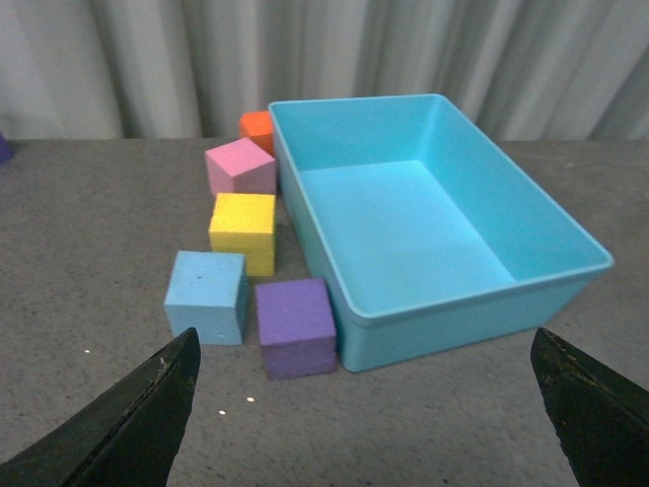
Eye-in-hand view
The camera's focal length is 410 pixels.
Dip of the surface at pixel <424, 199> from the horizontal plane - 1°
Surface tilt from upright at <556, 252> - 0°
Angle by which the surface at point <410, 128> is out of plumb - 2°
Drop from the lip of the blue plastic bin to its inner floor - 10.1 cm
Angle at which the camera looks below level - 43°
